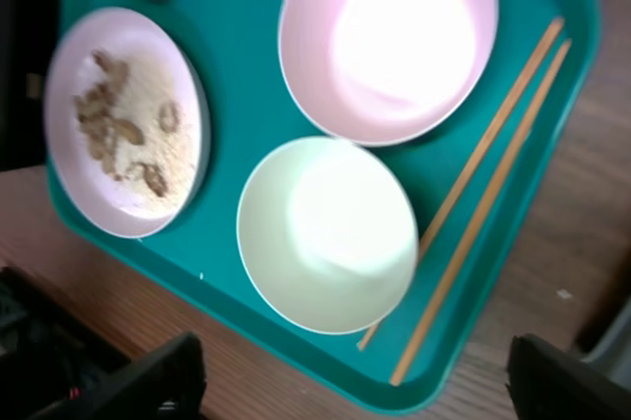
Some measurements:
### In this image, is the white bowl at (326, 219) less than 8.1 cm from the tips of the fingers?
nope

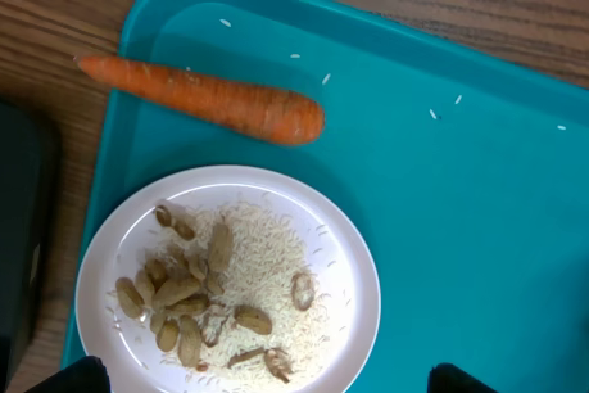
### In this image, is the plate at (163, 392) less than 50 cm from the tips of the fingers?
yep

